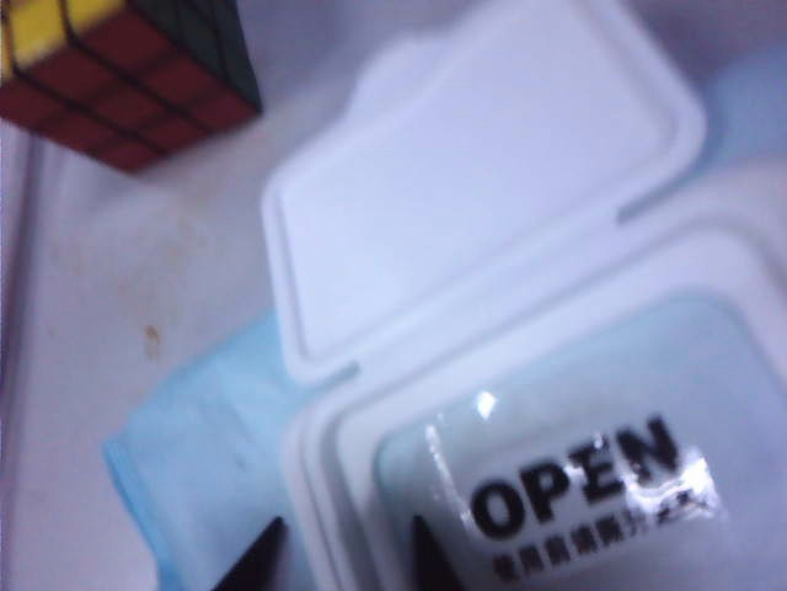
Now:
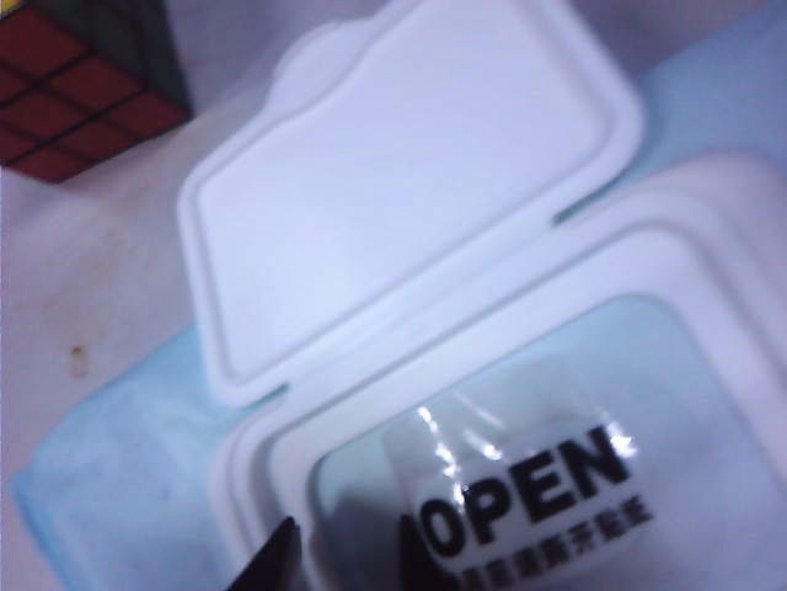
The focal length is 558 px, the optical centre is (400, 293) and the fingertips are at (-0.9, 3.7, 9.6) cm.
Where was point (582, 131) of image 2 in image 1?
[647, 135]
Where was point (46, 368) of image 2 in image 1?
[123, 347]
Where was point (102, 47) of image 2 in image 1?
[188, 46]
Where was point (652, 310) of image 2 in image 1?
[712, 309]
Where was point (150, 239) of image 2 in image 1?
[224, 231]
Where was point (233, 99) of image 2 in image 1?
[302, 96]
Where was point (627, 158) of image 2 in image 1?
[689, 160]
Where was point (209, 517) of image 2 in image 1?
[282, 486]
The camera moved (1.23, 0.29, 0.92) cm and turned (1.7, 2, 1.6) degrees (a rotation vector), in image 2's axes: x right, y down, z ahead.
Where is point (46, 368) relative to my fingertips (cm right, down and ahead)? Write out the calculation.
Same point in image 1: (123, 347)
Lens distortion: small
Without the rotation = (123, 347) rotated by (-1.7, -2, -1.6) degrees = (99, 373)
Shift in x = 99 − 46 = 53 px
Pixels from centre = 99 − 400 = -301 px
Depth = (focal length × move right − pixels from centre × move ahead) / shift = (558 × 1.23 − (-301) × 0.92) / 53 = (686.34 − (-276.92)) / 53 = 963.26 / 53 = 18.2 cm
Right of the camera = (x − centre x) × depth / focal length = (46 − 400) × 18.2 / 558 = -11.5 cm
Down from the camera = (y − centre y) × depth / focal length = (368 − 293) × 18.2 / 558 = 2.4 cm
Offset = (right, down, depth) − fingertips = (-11.5, 2.4, 18.2) − (-0.9, 3.7, 9.6) = (-10.6, -1.3, 8.6) cm
Between the fingers? no
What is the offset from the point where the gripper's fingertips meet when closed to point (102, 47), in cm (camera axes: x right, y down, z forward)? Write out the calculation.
Same point in image 1: (188, 46)
Lens distortion: small
Without the rotation = (188, 46) rotated by (-1.7, -2, -1.6) degrees = (162, 68)
Shift in x = 162 − 102 = 60 px
Pixels from centre = 162 − 400 = -238 px
Depth = (focal length × move right − pixels from centre × move ahead) / shift = (558 × 1.23 − (-238) × 0.92) / 60 = (686.34 − (-218.96)) / 60 = 905.3 / 60 = 15.1 cm
Right of the camera = (x − centre x) × depth / focal length = (102 − 400) × 15.1 / 558 = -8.1 cm
Down from the camera = (y − centre y) × depth / focal length = (47 − 293) × 15.1 / 558 = -6.7 cm
Offset = (right, down, depth) − fingertips = (-8.1, -6.7, 15.1) − (-0.9, 3.7, 9.6) = (-7.2, -10.4, 5.5) cm
Between the fingers? no
